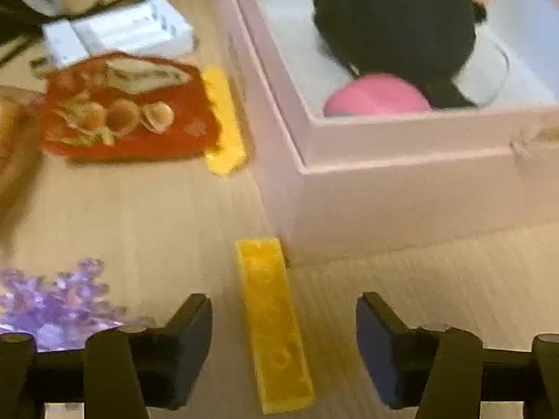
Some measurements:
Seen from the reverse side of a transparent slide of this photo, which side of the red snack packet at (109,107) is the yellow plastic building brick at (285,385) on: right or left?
left

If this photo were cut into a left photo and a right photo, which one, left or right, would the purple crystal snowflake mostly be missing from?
right

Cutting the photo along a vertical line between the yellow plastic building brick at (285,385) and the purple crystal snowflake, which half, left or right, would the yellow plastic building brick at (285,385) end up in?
right

